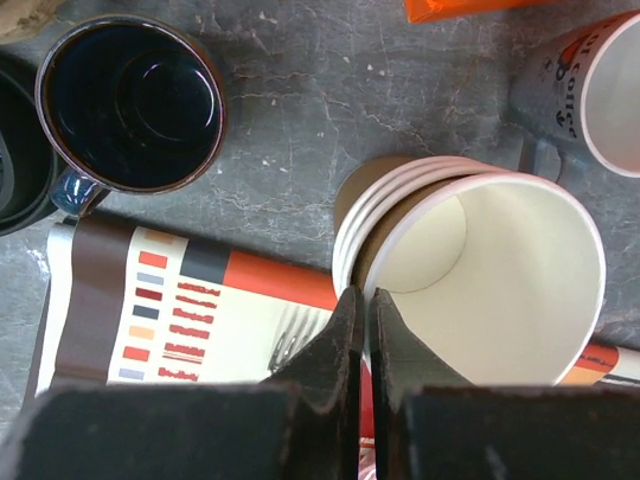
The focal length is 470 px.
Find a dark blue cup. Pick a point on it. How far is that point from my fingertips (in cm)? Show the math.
Where the fingertips would meet: pixel (367, 298), depth ≈ 14.9 cm
Dark blue cup: pixel (132, 101), depth ≈ 22.4 cm
Ahead = object depth - fingertip depth = 22.4 - 14.9 = 7.5 cm
Right of the fingertips ≈ -11.6 cm
Down from the fingertips ≈ -8.5 cm
Distance = sqrt(ahead^2 + right^2 + down^2) = sqrt(7.5^2 + (-11.6)^2 + (-8.5)^2) = 16.2 cm
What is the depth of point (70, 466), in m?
0.031
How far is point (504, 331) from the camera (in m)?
0.188
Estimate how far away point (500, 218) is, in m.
0.197
